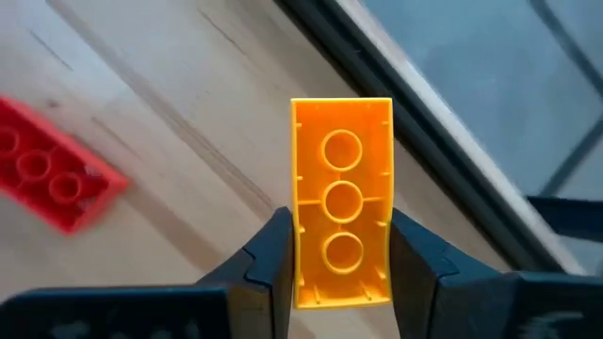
(1) Which is closer: pixel (155, 115), the yellow-orange brick at (342, 203)?
Solution: The yellow-orange brick at (342, 203).
(2) Depth check: is pixel (206, 56) in front of pixel (58, 211) from the camera's point of view? Answer yes or no.
Solution: No.
(3) Compared with pixel (73, 191), is pixel (551, 170) closer to the camera? Answer yes or no.
Solution: No.
(4) what is distance between pixel (206, 56) and the yellow-orange brick at (342, 203)
Solution: About 13.0cm.
(5) At what distance from the camera does pixel (256, 191) appear?
Solution: About 17.8cm.
(6) What distance is there between pixel (256, 191) and pixel (13, 294)?
Solution: About 12.9cm.
(7) Say the depth of pixel (13, 294).
Solution: About 15.0cm.
(8) How far is pixel (551, 170) located from pixel (73, 191)?
Solution: About 30.6cm.
